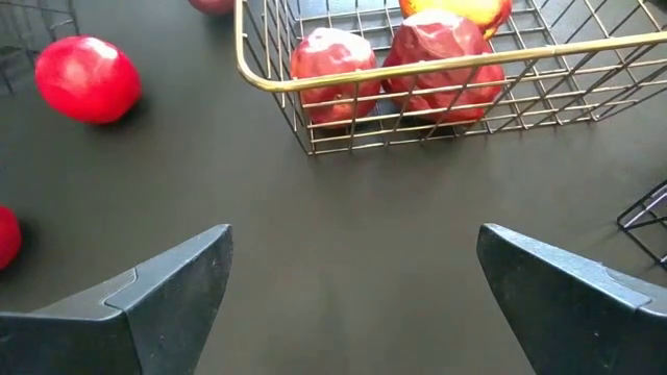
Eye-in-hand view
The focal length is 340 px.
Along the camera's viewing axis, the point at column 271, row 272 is 24.1 cm out.
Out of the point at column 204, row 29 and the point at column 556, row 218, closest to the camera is the point at column 556, row 218.
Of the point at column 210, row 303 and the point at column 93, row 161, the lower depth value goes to the point at column 210, row 303.
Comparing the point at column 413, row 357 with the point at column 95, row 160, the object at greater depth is the point at column 95, row 160.
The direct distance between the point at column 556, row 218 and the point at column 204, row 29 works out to 36.2 cm.
